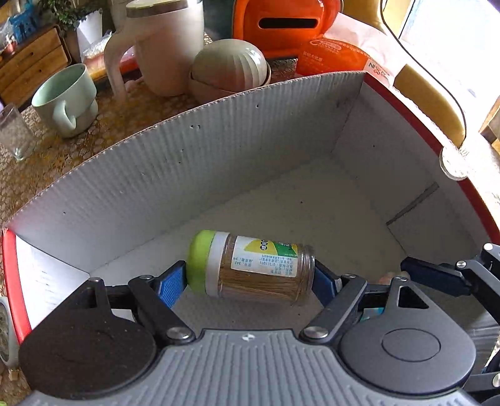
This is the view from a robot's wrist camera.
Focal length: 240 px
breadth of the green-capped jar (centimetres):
3.7
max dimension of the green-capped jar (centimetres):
7.4
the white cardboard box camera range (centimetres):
13.7
